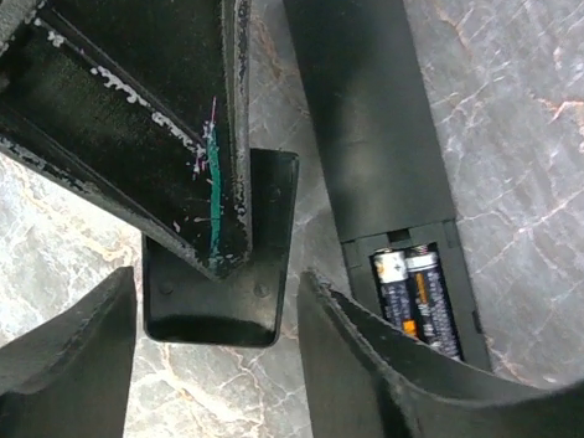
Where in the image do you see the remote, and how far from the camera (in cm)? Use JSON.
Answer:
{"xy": [370, 103], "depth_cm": 17.8}

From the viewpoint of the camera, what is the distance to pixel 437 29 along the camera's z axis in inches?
7.48

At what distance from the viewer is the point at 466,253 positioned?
7.36 inches

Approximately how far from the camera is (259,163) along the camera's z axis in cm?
13.7

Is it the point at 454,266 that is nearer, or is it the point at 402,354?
the point at 402,354

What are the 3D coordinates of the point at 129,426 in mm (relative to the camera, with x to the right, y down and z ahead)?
(-61, 78, 196)

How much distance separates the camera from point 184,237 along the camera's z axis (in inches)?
5.09

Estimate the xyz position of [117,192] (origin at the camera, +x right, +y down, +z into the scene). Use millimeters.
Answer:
(-39, -6, 116)

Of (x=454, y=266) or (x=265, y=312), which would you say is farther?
(x=454, y=266)

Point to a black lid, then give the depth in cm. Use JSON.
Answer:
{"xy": [215, 314], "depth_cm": 14.5}

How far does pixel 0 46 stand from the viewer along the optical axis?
0.283ft

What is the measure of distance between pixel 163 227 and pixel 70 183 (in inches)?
1.03

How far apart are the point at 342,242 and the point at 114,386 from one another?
95 mm

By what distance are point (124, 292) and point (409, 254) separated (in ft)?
0.313

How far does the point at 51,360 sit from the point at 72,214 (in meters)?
0.133

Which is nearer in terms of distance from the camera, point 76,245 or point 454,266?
point 454,266

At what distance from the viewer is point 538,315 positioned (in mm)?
184

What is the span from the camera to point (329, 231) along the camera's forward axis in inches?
7.53

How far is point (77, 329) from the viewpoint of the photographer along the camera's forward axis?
93 millimetres
